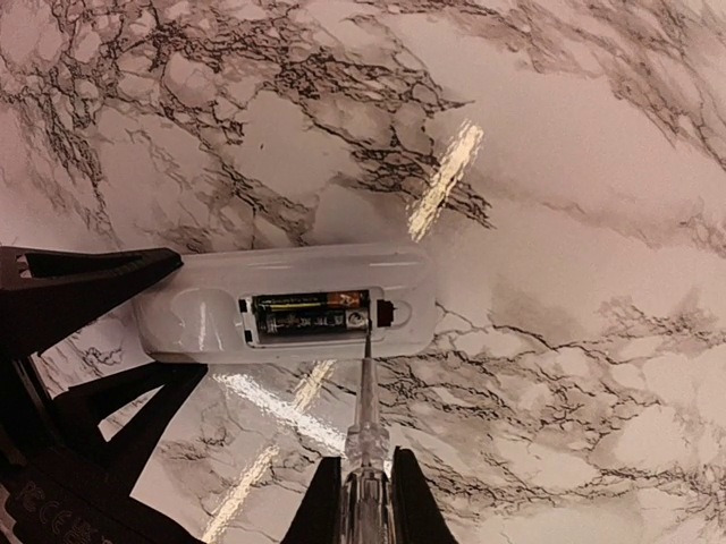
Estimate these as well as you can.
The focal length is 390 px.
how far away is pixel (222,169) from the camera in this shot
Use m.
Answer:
About 0.177 m
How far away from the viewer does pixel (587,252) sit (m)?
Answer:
About 0.166 m
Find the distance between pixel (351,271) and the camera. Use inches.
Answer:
About 5.8 in
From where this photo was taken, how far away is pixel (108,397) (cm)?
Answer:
About 15.0 cm
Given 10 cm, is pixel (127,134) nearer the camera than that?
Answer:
No
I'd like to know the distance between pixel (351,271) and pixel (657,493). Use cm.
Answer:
About 25.3 cm
